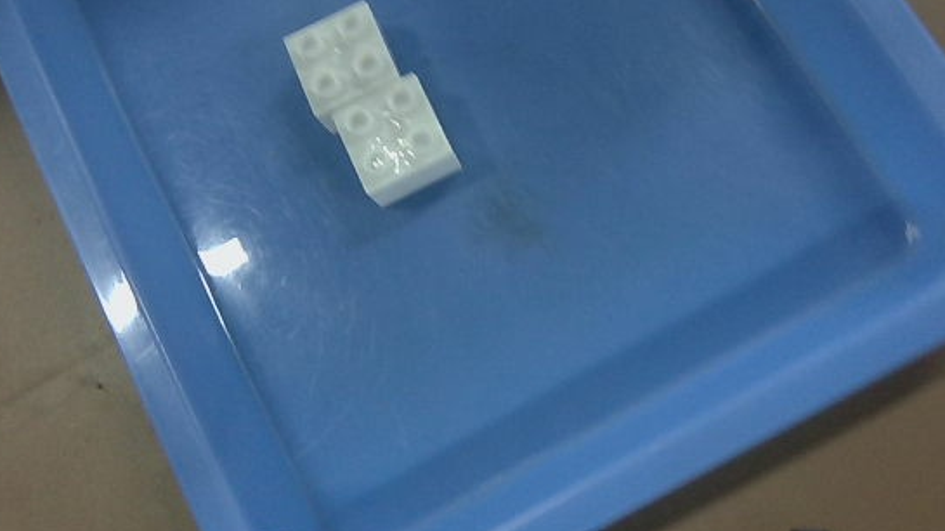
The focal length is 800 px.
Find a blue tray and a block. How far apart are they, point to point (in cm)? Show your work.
Blue tray: at (737, 193), depth ≈ 26.7 cm
Block: at (394, 139), depth ≈ 26.7 cm
Difference across the image ≈ 11.6 cm
Depth difference = 26.7 - 26.7 = 0.0 cm
Total distance = sqrt(difference across the image^2 + depth difference^2) = sqrt(11.6^2 + 0.0^2) = 11.6 cm
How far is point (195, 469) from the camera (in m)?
0.25
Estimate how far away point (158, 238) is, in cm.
28.7
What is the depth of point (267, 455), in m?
0.27
